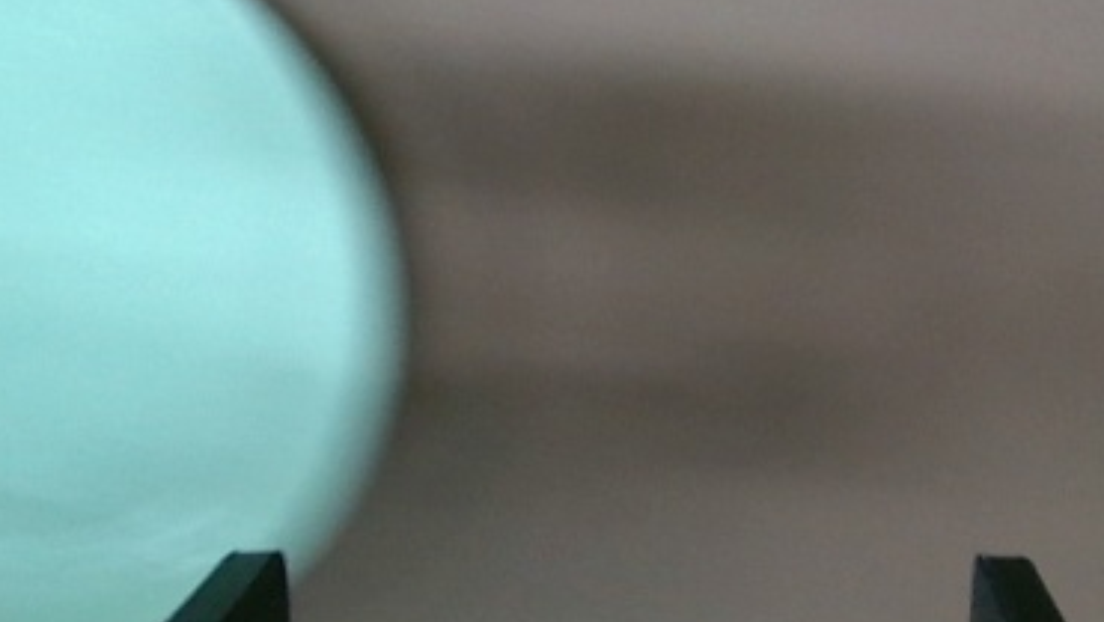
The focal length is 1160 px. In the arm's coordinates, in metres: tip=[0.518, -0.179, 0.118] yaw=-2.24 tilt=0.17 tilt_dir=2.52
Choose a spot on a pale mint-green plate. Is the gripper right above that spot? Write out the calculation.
Pale mint-green plate: at (78, 287)
Spot straight below the gripper: (659, 265)
Gap right in the picture ≈ -0.143 m
Gap up in the picture ≈ -0.001 m
Picture right, in the arm's axes = (cos(yaw), sin(yaw)) = (cos(-2.24), sin(-2.24)) = (-0.620, -0.784)
Picture up, in the arm's axes = (-sin(yaw), cos(yaw)) = (0.784, -0.620)
Move = gap right * picture right + gap up * picture up = -0.143 * (-0.620, -0.784) + (-0.001) * (0.784, -0.620) = (0.088, 0.113) m
Goal = tip + move = (0.518, -0.179) + (0.088, 0.113) = (0.606, -0.066) m
Length of the move = sqrt(0.088^2 + 0.113^2) = 0.143 m
Lined up (within 0.02 m)? 0.143 >= 0.02, so no
